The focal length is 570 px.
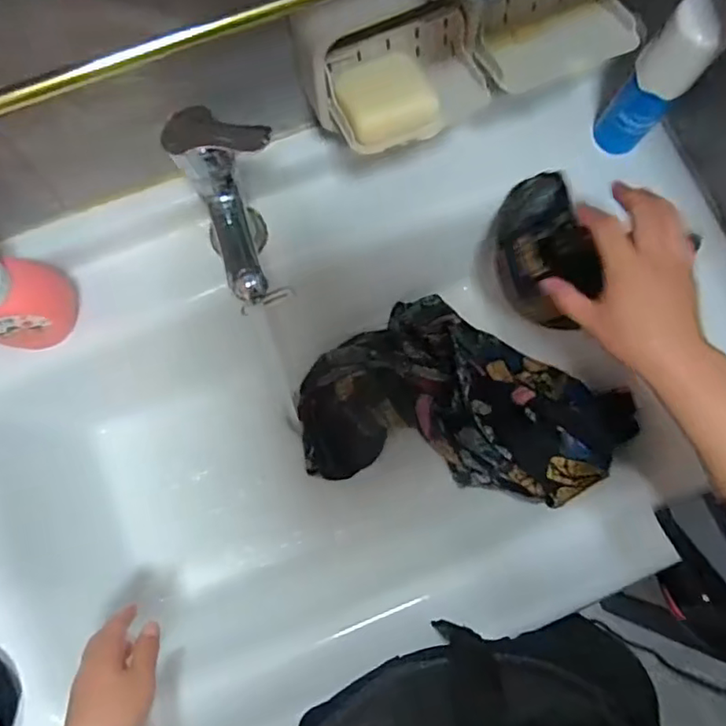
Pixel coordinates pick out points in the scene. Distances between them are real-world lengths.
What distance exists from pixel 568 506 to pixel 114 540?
47.5cm

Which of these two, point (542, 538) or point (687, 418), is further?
point (542, 538)

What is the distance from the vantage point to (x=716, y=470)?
38.4 centimetres

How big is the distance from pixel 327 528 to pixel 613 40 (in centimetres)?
52.8

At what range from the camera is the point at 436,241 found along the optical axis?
673 millimetres

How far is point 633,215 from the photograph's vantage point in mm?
456

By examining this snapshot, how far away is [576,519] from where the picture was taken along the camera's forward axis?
1.852ft

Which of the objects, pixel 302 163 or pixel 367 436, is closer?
pixel 302 163

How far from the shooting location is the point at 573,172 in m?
0.630

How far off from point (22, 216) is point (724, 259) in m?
0.673

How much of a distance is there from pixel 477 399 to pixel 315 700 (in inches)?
12.94

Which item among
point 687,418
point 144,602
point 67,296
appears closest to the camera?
point 687,418

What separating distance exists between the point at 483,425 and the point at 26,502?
47.1 cm

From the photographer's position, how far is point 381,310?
0.684m

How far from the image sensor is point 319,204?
0.611 metres

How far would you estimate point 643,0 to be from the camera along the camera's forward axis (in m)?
0.565

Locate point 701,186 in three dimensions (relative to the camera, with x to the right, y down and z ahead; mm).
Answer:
(348, -181, 612)

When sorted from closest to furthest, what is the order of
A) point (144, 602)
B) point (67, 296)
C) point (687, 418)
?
point (687, 418) → point (67, 296) → point (144, 602)

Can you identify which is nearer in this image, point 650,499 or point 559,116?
point 650,499

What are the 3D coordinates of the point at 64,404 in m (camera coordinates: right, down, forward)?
(-0.313, 0.043, 0.587)

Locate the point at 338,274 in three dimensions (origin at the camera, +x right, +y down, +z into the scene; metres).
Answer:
(-0.029, -0.102, 0.664)

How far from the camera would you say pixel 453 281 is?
0.685 meters

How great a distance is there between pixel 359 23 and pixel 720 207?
1.363 ft
